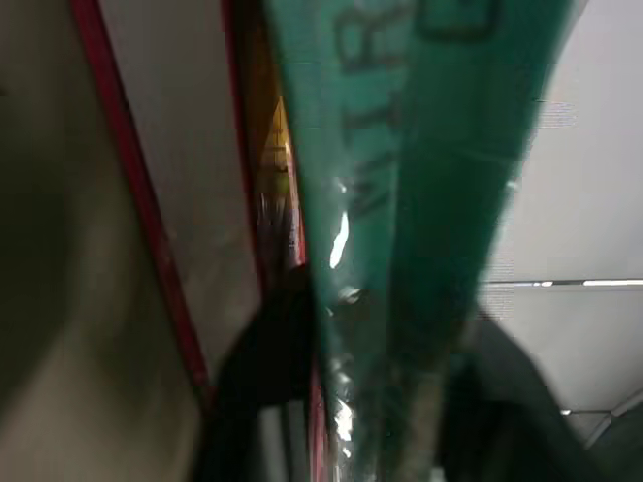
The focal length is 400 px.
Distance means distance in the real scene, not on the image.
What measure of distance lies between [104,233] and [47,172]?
0.054ft

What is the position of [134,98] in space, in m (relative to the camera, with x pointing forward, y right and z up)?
(0.072, -0.034, 0.026)

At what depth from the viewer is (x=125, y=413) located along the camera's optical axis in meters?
0.08

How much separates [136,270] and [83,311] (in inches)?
0.62

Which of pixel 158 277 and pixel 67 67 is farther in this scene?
pixel 158 277

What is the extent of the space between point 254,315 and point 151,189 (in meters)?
0.04

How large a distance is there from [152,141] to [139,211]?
0.02m

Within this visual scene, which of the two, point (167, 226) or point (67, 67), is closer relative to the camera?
point (67, 67)

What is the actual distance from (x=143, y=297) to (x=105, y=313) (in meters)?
0.01

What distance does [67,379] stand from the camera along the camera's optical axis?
0.219 feet

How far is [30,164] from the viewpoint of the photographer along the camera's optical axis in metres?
0.06

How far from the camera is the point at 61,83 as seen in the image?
0.203ft

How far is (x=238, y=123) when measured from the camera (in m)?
0.06

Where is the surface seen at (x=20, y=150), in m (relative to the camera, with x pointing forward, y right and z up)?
(0.061, -0.047, 0.014)

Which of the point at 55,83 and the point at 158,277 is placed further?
the point at 158,277

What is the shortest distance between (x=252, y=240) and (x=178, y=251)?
2.4 cm

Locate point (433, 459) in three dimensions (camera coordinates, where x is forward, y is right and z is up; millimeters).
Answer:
(67, 19, -37)

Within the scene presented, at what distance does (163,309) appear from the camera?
98mm

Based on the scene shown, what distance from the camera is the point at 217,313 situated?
0.10m

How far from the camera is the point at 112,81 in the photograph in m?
0.07

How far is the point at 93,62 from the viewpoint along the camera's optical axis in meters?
0.06
